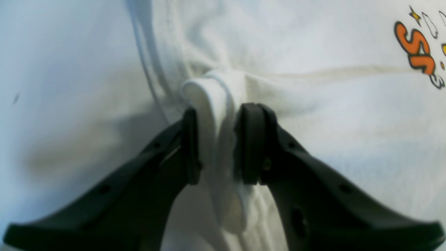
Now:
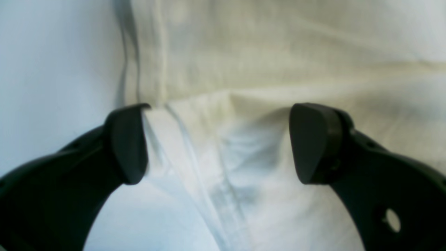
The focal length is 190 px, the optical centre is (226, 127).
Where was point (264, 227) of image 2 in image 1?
out of view
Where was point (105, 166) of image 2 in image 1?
on the gripper
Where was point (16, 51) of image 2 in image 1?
out of view
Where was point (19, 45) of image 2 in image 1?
out of view
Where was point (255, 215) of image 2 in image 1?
out of view
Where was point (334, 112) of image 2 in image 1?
on the gripper
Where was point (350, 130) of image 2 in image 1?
on the gripper
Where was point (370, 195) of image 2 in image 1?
on the gripper
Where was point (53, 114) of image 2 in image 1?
out of view
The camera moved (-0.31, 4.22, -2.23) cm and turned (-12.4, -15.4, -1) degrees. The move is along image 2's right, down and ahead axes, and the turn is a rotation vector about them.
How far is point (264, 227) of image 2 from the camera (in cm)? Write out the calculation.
Same point in image 1: out of view, so can't triangulate
Depth ≈ 13.7 cm
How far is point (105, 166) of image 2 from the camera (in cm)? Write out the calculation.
Same point in image 1: it moves with the camera, so can't triangulate
Depth ≈ 7.2 cm
